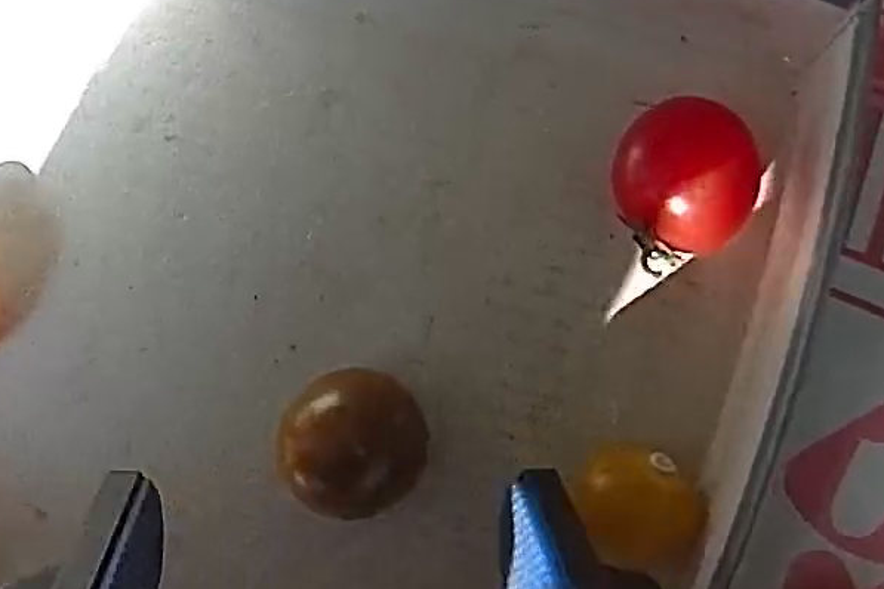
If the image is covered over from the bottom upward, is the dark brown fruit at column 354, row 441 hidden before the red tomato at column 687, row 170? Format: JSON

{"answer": "yes"}

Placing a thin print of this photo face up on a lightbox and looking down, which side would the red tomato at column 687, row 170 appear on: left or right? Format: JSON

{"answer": "right"}

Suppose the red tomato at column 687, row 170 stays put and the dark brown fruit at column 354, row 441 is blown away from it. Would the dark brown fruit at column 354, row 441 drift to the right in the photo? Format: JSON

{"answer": "no"}

